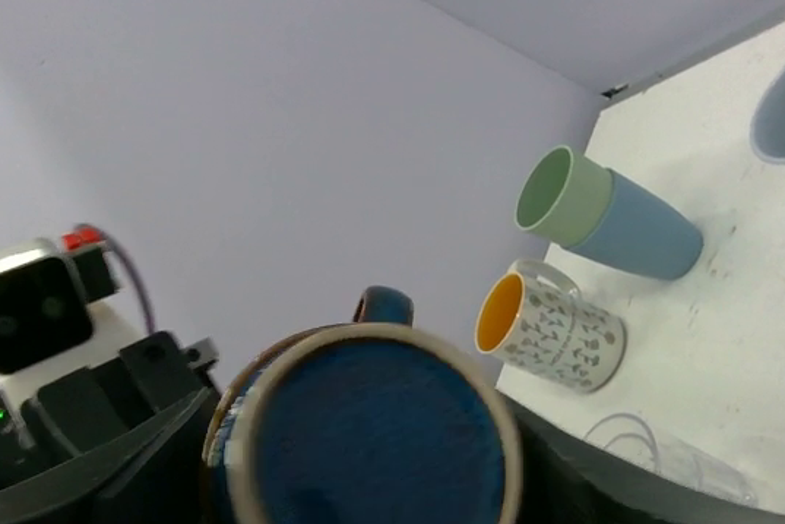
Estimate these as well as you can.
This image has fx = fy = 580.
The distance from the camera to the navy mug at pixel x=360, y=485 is 0.10 m.
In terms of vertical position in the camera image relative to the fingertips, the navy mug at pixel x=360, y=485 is further down.
